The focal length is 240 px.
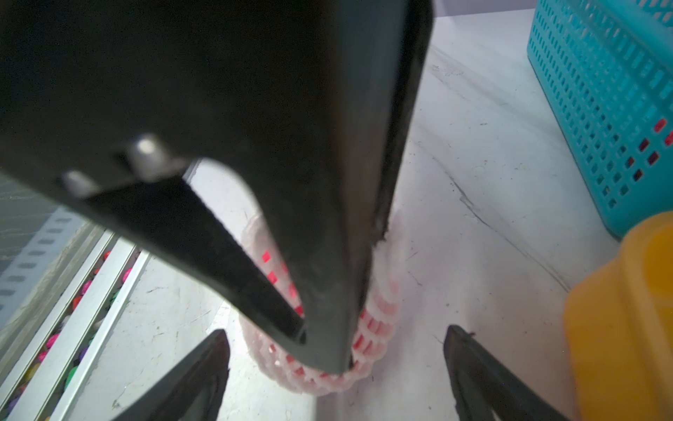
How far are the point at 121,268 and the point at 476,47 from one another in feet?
1.626

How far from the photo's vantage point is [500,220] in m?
0.190

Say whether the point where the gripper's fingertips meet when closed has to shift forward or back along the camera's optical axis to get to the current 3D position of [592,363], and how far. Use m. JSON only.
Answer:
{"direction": "forward", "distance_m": 0.020}

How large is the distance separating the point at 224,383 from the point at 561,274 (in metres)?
0.214

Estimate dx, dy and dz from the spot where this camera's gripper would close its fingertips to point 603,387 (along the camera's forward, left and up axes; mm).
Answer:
(12, -123, -26)

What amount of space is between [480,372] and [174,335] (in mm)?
185

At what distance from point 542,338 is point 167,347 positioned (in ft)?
0.796

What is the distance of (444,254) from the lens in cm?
17.9

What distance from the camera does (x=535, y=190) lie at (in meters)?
0.202

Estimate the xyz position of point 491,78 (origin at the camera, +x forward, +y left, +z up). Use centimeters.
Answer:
(29.8, -20.2, 14.9)

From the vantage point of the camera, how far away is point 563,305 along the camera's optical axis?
15.3 cm

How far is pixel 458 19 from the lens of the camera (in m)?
0.405

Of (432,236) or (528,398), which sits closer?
(528,398)

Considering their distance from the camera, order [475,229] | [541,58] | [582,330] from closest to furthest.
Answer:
[582,330]
[475,229]
[541,58]

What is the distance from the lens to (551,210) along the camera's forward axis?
0.625 feet

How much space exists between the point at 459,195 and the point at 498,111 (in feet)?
0.424

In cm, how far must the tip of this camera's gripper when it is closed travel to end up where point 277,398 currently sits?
7.9

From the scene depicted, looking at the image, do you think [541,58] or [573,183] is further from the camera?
[541,58]

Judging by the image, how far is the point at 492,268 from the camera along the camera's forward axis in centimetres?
17.0

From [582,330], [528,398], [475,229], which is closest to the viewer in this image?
[528,398]

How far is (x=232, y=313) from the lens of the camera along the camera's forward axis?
0.557ft

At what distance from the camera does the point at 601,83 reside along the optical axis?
17.6 cm

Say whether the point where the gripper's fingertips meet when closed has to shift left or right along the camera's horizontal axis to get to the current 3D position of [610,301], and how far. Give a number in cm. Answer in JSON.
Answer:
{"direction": "right", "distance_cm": 12.6}

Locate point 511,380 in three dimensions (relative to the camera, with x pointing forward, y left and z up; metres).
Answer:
(0.066, -0.050, -0.046)

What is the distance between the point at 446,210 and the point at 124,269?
0.915 feet

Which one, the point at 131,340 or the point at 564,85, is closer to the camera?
the point at 131,340

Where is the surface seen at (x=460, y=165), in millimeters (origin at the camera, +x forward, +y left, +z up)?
(225, -122, 35)
